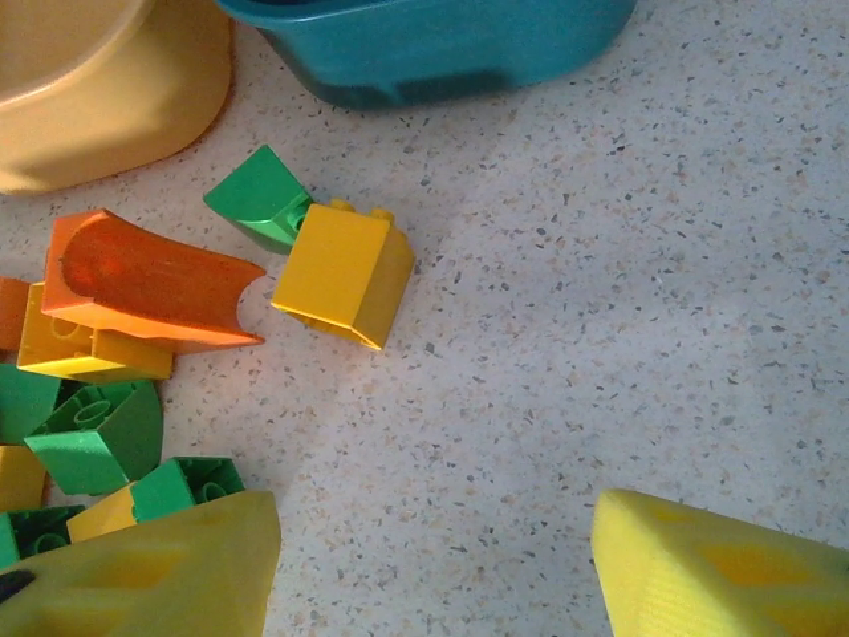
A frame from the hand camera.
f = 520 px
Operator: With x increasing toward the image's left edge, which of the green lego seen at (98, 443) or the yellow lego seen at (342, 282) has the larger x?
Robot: the green lego
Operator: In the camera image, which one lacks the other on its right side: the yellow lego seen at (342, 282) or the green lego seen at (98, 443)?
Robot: the yellow lego
